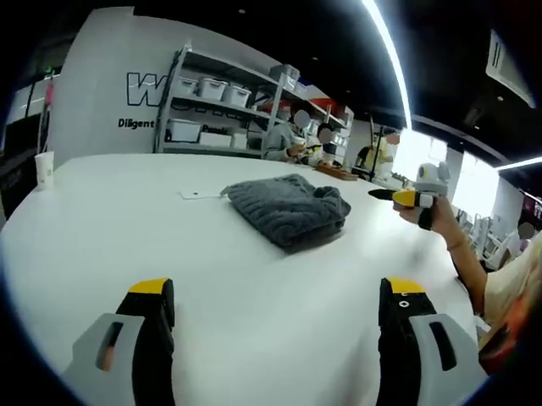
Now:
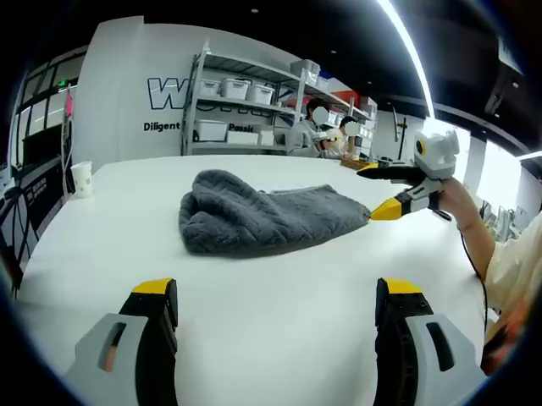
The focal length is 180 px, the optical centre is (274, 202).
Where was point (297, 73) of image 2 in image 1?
[276, 77]
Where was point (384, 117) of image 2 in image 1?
[360, 126]
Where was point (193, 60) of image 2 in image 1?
[174, 57]
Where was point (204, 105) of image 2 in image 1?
[179, 104]
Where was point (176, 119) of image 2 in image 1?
[151, 117]
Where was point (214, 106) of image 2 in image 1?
[190, 105]
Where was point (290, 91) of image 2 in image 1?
[267, 96]
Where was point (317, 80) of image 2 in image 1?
[295, 86]
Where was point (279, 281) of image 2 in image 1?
[233, 298]
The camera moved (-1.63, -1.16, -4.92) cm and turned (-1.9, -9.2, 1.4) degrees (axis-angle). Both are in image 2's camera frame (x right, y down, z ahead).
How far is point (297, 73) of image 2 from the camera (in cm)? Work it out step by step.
Same point in image 1: (276, 77)
Lens distortion: too large to triangulate
Depth: about 239.9 cm
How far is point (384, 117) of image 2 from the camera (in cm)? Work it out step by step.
Same point in image 1: (360, 126)
Lens distortion: too large to triangulate
Depth: about 483.4 cm
